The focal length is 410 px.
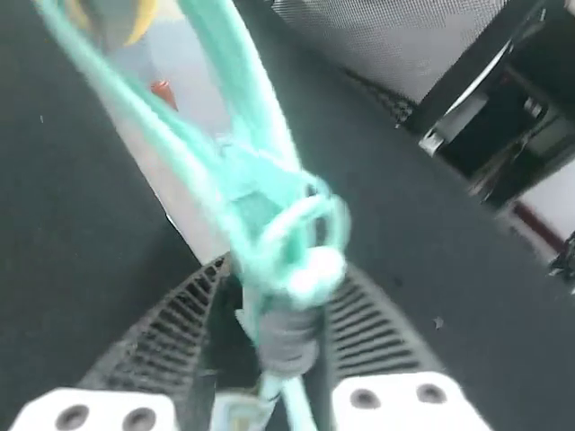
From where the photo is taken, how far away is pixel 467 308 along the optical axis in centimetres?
36.4

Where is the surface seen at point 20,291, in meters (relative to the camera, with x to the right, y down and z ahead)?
(-0.153, 0.048, 0.238)

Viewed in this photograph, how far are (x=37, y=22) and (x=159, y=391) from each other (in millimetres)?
392

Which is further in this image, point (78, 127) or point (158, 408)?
point (78, 127)

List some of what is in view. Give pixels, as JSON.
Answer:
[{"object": "knotted teal cord", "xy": [301, 242]}]

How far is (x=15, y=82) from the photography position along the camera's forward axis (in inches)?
12.37

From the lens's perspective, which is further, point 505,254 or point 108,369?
point 505,254

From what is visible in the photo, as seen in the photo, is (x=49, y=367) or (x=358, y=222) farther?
(x=358, y=222)

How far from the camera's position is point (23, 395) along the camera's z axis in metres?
0.213

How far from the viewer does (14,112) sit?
298 millimetres

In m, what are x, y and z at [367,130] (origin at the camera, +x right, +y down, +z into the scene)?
(0.096, -0.088, 0.456)

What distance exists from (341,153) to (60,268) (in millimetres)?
275

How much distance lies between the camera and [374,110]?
48.2 centimetres

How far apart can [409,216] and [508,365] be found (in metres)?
0.152

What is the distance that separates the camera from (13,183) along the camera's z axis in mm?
268

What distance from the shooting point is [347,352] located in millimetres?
91

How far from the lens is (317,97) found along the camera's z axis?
45.7 centimetres

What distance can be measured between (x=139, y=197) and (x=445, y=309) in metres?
0.268
